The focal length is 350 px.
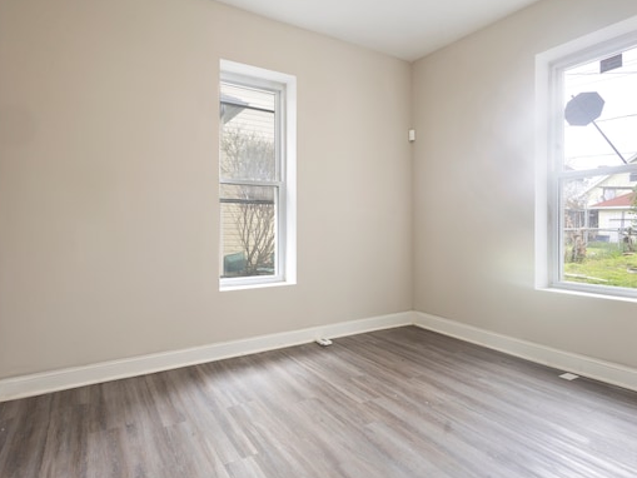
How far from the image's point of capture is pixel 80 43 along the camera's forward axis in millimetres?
2277

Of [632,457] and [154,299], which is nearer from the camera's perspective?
[632,457]

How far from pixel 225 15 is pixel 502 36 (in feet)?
7.91

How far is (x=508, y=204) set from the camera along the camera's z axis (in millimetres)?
3295

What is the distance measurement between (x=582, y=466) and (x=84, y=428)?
8.07ft

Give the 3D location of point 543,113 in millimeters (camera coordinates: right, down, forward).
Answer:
(1846, -1043, 3125)

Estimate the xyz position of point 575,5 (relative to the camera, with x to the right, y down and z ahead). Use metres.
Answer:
(1.90, -1.75, 2.84)

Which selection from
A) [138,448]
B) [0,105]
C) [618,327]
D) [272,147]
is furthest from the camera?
[272,147]

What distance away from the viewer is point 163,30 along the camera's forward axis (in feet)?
8.48

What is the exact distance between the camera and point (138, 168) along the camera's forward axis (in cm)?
249

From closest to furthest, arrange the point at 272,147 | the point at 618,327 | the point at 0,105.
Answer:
the point at 0,105 < the point at 618,327 < the point at 272,147

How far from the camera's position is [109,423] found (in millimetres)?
1873

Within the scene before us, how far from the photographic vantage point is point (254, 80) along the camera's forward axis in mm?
3242

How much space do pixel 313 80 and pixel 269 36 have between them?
547 mm

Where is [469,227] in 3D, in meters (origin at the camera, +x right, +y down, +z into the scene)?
(1.45, -0.12, 3.61)

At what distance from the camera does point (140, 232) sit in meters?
2.52

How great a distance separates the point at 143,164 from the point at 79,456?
184 centimetres

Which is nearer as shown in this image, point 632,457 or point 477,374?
point 632,457

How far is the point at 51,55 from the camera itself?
2.18 m

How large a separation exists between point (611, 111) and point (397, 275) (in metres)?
2.24

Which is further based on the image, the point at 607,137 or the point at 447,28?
the point at 447,28

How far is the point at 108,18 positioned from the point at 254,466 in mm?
2962

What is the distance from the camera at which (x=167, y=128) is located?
8.56 ft
